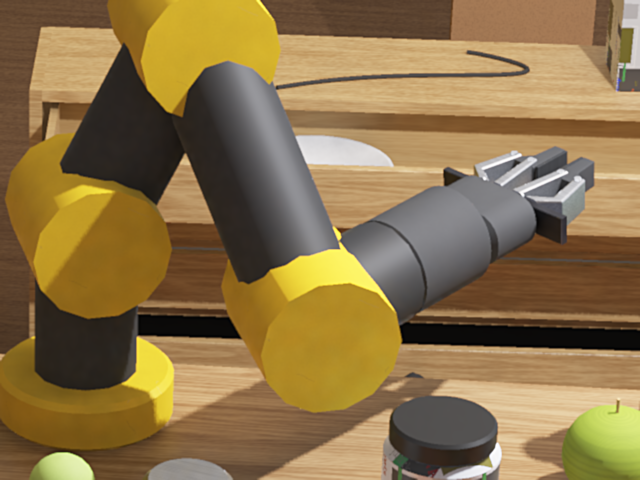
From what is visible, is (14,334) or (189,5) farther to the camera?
(14,334)

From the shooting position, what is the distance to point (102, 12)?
4553 mm

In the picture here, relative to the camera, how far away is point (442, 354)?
3.22m

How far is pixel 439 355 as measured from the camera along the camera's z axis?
322.0cm

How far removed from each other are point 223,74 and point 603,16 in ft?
9.24

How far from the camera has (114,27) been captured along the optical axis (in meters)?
1.94

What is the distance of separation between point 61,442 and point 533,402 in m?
0.34

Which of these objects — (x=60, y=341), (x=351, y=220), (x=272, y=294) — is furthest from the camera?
(x=351, y=220)

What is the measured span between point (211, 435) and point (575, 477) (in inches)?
9.96

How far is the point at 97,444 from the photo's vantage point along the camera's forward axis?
195.6cm

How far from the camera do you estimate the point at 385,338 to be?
6.058 feet

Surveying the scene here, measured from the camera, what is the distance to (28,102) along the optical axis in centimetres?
421.8

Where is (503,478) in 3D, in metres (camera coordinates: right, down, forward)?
(0.122, 0.158, 1.954)

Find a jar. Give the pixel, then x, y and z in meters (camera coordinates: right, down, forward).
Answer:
(441, 441), at (0.071, 0.117, 1.710)

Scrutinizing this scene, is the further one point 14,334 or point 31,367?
point 14,334

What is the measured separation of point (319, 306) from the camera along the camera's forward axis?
5.981 feet

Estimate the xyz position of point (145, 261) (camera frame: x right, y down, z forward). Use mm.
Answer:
(-114, 14, 1919)

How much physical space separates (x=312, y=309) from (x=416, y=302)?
0.10 metres
